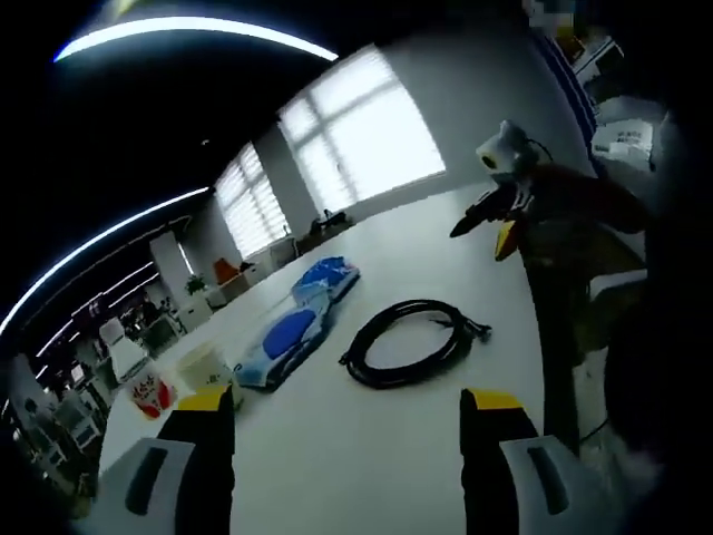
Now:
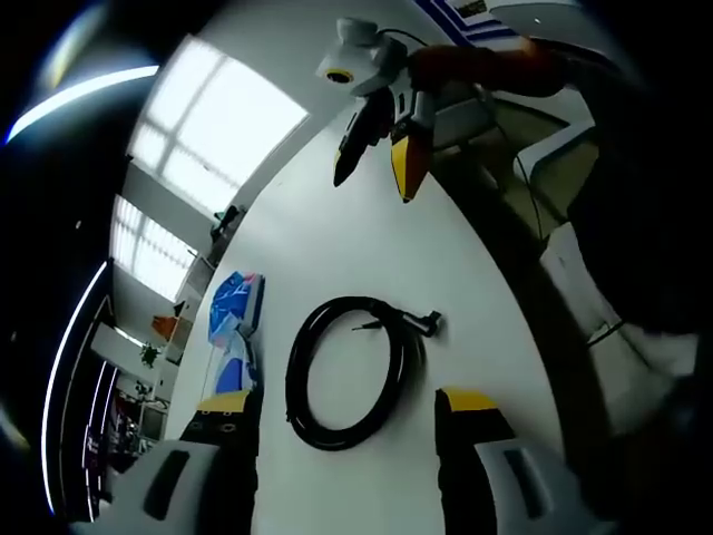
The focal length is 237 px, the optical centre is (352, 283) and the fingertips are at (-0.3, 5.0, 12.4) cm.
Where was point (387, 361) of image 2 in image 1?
[442, 344]
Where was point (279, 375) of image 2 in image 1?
[347, 333]
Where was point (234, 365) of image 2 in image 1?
[305, 315]
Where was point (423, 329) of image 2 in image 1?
[477, 329]
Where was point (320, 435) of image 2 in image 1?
[363, 369]
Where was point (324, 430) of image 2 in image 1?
[368, 368]
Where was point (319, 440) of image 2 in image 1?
[359, 373]
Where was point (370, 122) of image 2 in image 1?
[495, 203]
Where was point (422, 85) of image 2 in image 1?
[536, 191]
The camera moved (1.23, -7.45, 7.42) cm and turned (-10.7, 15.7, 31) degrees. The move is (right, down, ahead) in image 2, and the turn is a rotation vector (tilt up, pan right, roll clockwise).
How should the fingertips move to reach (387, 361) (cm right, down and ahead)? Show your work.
In image 1: (442, 344)
Lens distortion: small
Corrected for the turn = (442, 344) rotated by (10.7, -15.7, -31) degrees = (381, 264)
Disparity in y = 264 - 361 = -97 px
Pixels from centre = 264 - 283 = -19 px
Depth = (focal length * move down - pixels from centre * move ahead) / disparity = (237 * (-7.45) - (-19) * 7.42) / (-97) = (-1765.65 - (-140.98)) / (-97) = -1624.67 / (-97) = 16.7 cm
Right of the camera: about 2.6 cm
Down from the camera: about 5.8 cm
Offset = (right, down, depth) - fingertips = (2.6, 5.8, 16.7) - (-0.3, 5.0, 12.4) = (2.9, 0.8, 4.3) cm
Between the fingers? no
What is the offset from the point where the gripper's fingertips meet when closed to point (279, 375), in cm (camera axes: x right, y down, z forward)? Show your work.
In image 1: (347, 333)
Lens distortion: too large to triangulate
Depth by eye: about 24.7 cm
Right of the camera: about -8.4 cm
Down from the camera: about 10.5 cm
Offset = (right, down, depth) - fingertips = (-8.4, 10.5, 24.7) - (-0.3, 5.0, 12.4) = (-8.1, 5.5, 12.3) cm
Between the fingers? no
